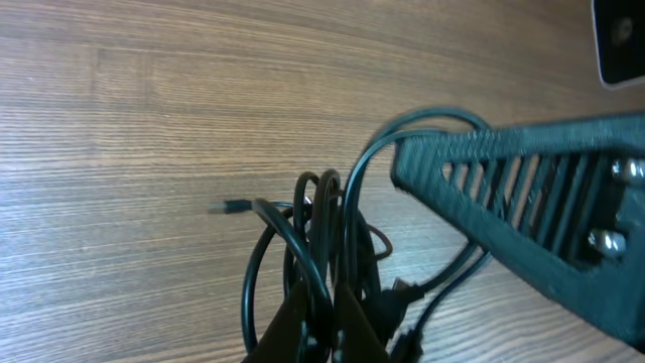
**Which is closer to where the photo was taken from, the point at <492, 300> or the point at <83, 306>?
a. the point at <83, 306>
b. the point at <492, 300>**
a. the point at <83, 306>

**From the camera, how far is the point at <97, 24>?
a. 2.7 centimeters
b. 12.0 centimeters
c. 5.7 centimeters
d. 25.0 centimeters**
d. 25.0 centimeters

**If I drew a straight line from the point at <345, 37> to the point at <461, 242>, how long would it be?
a. 13.1 centimeters
b. 25.2 centimeters
c. 6.8 centimeters
d. 3.5 centimeters**
b. 25.2 centimeters

**Does the point at <345, 37> fall at a range of less than 20 centimeters from the camera?
a. No
b. Yes**
a. No

